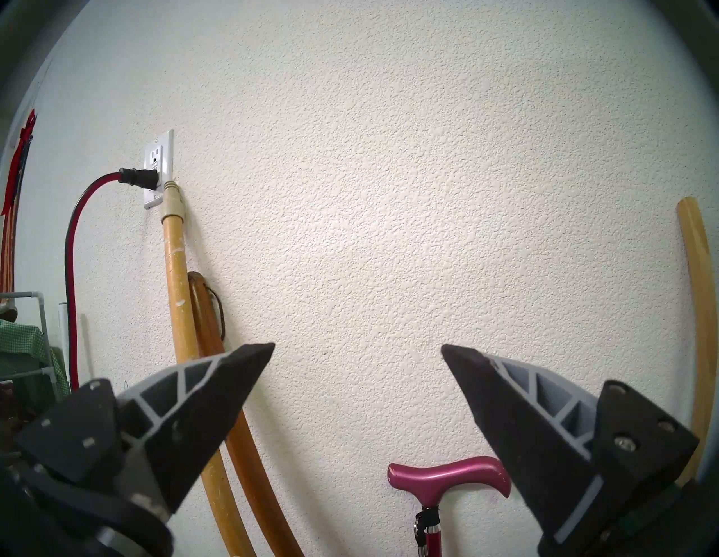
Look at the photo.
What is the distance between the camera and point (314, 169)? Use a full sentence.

From the viewpoint of this photo, point (314, 169) is 30.2cm away.

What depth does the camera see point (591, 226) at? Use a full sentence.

Measured from the camera, point (591, 226) is 22.0cm away.

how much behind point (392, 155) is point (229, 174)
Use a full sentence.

The depth of point (229, 174) exceeds that of point (392, 155) by 6.2cm.

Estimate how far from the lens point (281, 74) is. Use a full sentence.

The camera is separated from point (281, 74) by 31.6cm.

